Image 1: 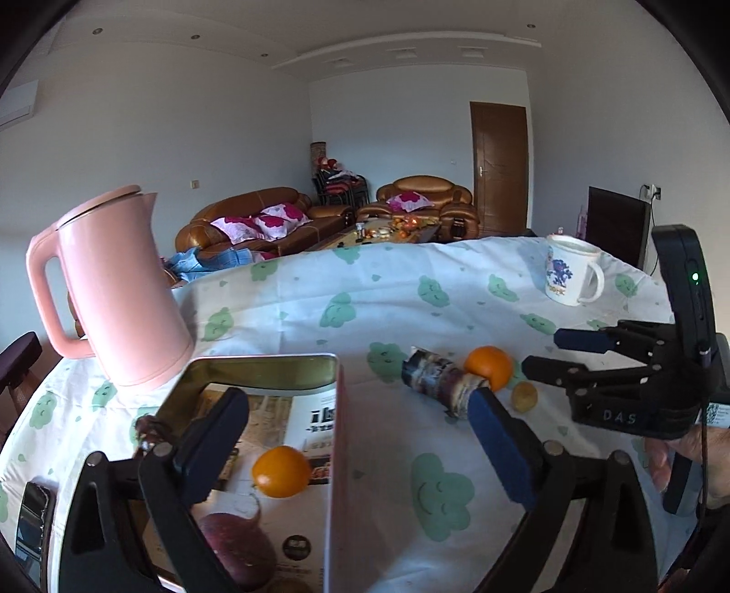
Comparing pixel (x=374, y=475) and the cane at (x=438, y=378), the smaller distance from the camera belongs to pixel (x=374, y=475).
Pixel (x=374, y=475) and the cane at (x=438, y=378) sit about 92 millimetres from each other.
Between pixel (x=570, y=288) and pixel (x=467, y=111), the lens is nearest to pixel (x=570, y=288).
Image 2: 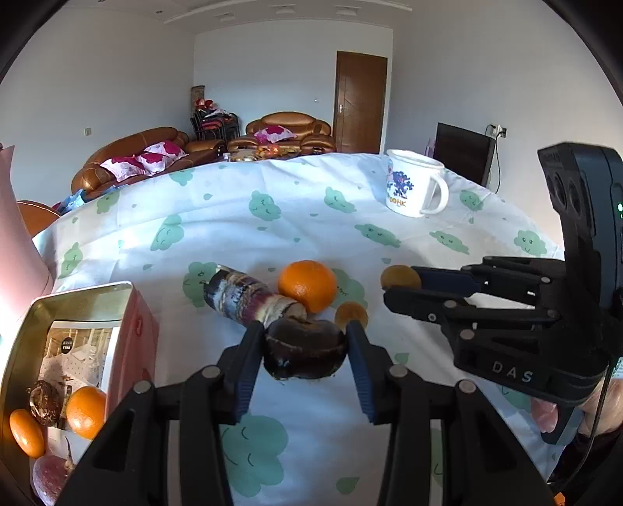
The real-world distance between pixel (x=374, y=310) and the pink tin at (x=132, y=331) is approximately 189 millimetres.
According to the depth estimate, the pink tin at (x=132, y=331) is 124 millimetres from the camera.
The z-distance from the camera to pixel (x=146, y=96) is 2115 millimetres.
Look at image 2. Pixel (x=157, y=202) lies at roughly 293 millimetres from the camera.
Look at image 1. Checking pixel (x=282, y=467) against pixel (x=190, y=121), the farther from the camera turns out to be pixel (x=190, y=121).
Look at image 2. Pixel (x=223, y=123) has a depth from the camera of 3190 millimetres.
